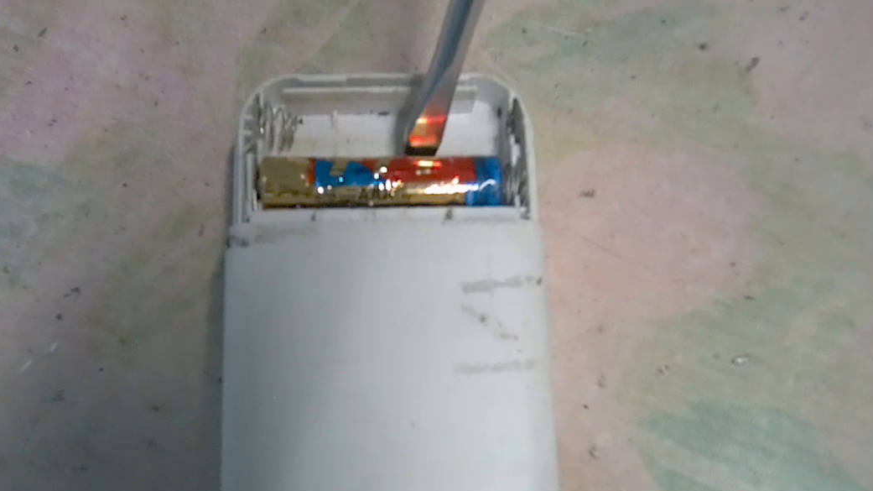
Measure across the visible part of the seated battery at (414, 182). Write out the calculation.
Actual span: about 4.3 cm
Edge pixels: (257, 182), (502, 182)
Span in pixels = 502 - 257 = 245 px
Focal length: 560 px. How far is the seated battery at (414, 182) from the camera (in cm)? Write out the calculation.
Distance from the camera = focal length * actual span / span in pixels = 560 * 4.3 / 245 = 9.8 cm
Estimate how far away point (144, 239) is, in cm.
12.1
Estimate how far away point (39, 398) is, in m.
0.121
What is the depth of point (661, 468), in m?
0.099
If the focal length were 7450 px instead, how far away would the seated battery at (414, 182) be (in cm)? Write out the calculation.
Distance from the camera = focal length * actual span / span in pixels = 7450 * 4.3 / 245 = 130.8 cm
